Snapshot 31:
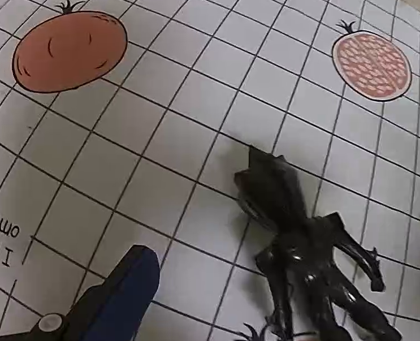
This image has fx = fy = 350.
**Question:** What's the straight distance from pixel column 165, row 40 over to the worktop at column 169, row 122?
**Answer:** about 5.6 centimetres

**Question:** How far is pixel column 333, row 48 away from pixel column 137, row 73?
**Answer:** about 13.0 centimetres

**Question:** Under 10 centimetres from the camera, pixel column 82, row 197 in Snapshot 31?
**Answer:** no

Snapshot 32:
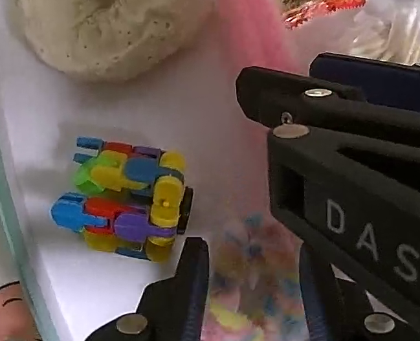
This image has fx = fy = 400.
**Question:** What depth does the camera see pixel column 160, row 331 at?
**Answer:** about 8.2 centimetres

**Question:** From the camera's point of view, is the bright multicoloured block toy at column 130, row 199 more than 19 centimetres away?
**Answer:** no

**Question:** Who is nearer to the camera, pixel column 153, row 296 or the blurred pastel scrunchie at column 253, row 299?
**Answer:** pixel column 153, row 296

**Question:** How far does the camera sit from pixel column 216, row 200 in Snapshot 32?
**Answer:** about 16.2 centimetres

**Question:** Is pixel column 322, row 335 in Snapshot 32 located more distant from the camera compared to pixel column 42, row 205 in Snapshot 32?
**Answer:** no

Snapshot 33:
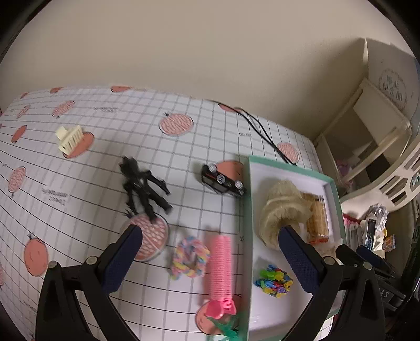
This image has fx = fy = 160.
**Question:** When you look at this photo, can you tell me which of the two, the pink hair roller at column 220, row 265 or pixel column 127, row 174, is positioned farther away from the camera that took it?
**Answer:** pixel column 127, row 174

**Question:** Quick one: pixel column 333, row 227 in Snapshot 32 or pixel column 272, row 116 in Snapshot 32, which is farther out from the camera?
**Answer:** pixel column 272, row 116 in Snapshot 32

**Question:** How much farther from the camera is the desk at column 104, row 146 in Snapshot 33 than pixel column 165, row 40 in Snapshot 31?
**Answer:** 4.1 centimetres

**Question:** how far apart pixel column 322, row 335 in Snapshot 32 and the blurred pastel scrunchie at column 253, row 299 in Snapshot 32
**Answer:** about 6.8 centimetres

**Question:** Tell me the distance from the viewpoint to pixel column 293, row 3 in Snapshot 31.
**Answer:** about 22.6 centimetres

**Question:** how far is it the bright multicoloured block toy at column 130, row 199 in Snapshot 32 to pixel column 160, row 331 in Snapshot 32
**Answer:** about 5.1 centimetres

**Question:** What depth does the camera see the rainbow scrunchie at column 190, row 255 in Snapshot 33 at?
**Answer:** about 16.7 centimetres

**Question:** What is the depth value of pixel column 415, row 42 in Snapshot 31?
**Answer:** about 23.7 centimetres

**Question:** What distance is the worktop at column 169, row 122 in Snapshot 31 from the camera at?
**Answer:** about 17.5 centimetres

